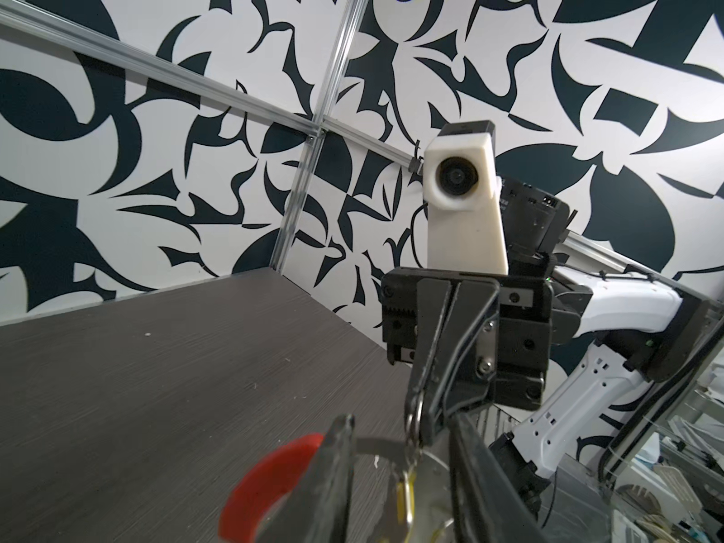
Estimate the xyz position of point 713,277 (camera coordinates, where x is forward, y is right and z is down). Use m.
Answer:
(0.515, 0.694, 0.013)

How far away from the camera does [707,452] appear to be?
35.19 inches

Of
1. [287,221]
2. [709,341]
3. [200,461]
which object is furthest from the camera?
[287,221]

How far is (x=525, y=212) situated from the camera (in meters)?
0.214

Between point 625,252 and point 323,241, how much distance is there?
773 mm

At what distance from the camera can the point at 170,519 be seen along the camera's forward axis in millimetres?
388

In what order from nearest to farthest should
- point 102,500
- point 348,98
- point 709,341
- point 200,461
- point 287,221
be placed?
1. point 102,500
2. point 200,461
3. point 709,341
4. point 348,98
5. point 287,221

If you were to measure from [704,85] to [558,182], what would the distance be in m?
0.287

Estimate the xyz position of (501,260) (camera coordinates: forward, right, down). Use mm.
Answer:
(169, 83, -6)

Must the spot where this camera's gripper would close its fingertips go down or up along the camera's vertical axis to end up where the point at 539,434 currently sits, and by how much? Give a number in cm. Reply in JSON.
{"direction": "down", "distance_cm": 17.3}

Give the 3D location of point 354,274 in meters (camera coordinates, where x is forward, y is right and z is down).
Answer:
(0.920, -0.016, 0.007)

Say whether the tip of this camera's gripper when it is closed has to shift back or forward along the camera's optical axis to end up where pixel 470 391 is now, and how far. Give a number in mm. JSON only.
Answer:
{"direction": "forward", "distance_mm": 57}

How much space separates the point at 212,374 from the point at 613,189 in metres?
0.856

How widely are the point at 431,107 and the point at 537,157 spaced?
0.926ft

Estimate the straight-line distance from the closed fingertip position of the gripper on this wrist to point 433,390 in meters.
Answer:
0.026

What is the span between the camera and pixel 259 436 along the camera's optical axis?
0.505m

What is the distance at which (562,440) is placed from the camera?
397 millimetres

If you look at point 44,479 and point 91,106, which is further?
point 91,106

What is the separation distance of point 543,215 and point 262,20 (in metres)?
0.701

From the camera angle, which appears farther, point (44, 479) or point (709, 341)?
point (709, 341)

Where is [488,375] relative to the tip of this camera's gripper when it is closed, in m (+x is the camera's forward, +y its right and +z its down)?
(0.060, 0.056, 0.004)

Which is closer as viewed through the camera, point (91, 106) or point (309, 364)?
point (91, 106)

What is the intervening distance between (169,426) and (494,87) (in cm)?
85.7

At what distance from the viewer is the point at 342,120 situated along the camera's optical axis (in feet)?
2.828

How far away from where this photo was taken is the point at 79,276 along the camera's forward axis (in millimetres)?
616

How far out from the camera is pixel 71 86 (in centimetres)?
48.7

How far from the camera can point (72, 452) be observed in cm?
41.7
